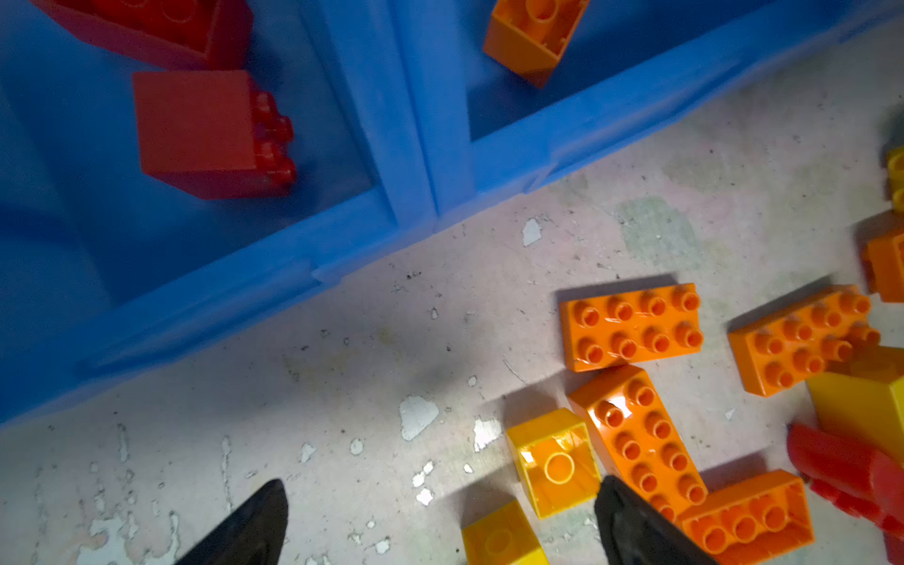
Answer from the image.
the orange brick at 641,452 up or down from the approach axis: Down.
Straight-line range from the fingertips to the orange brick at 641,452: 9.8 centimetres.
